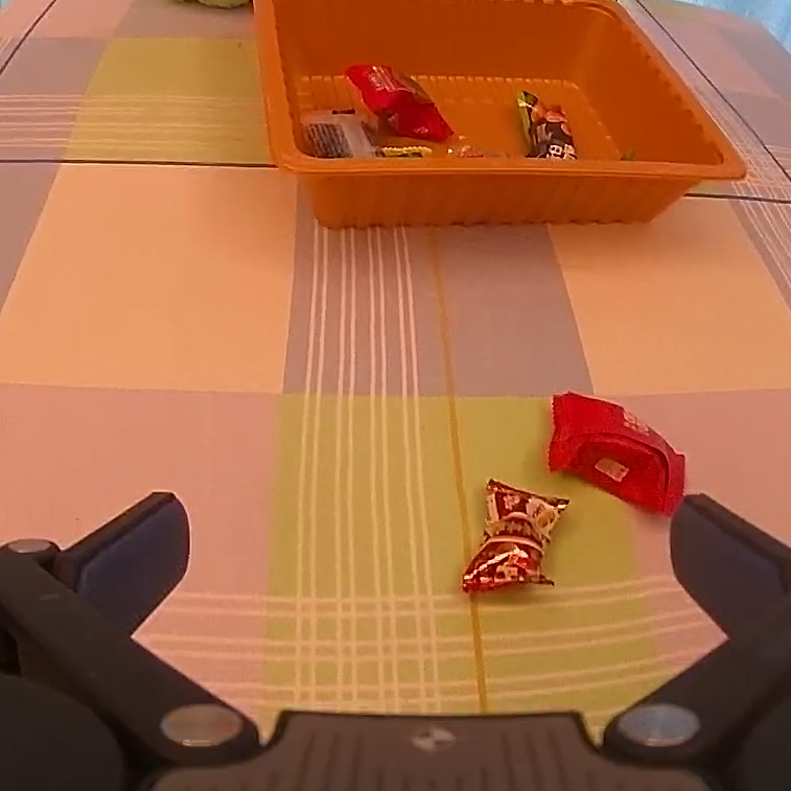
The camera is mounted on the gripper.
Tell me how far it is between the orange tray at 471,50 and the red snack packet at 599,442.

About 33.2 cm, straight-line.

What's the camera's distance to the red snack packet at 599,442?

Estimated at 31.2 cm.

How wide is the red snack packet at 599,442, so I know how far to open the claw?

3.3 cm or so.

